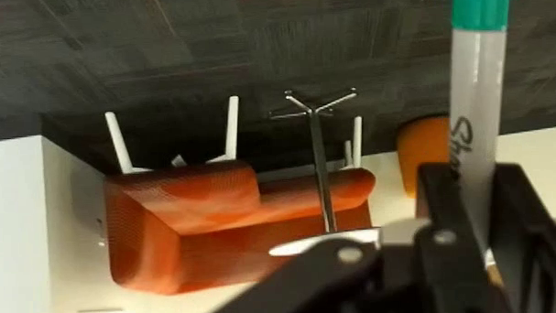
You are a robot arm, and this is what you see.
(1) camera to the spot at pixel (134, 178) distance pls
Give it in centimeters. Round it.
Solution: 327 centimeters
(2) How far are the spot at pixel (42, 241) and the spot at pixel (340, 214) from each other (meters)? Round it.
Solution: 1.87 meters
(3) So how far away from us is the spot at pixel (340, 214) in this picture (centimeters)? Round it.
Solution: 424 centimeters
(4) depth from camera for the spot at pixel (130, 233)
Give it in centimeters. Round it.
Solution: 324 centimeters
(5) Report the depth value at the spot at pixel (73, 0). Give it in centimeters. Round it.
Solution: 212 centimeters
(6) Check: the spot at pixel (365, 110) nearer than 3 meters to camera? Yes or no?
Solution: No
